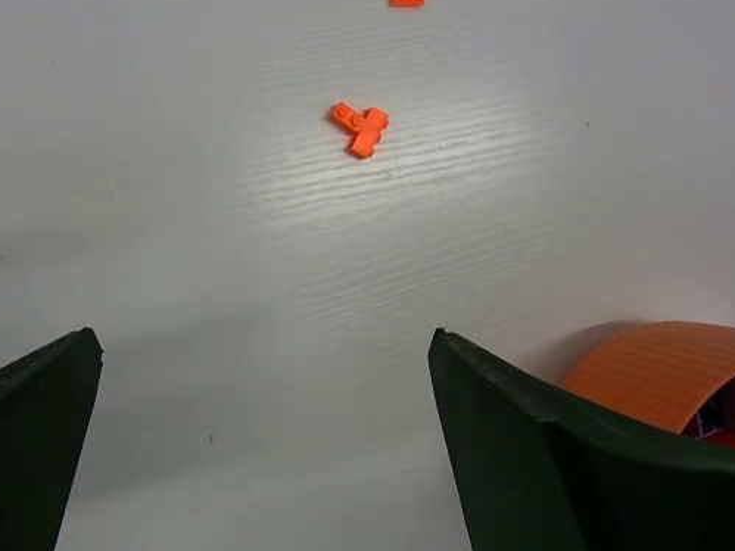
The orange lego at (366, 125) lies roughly seven inches from the fingertips.
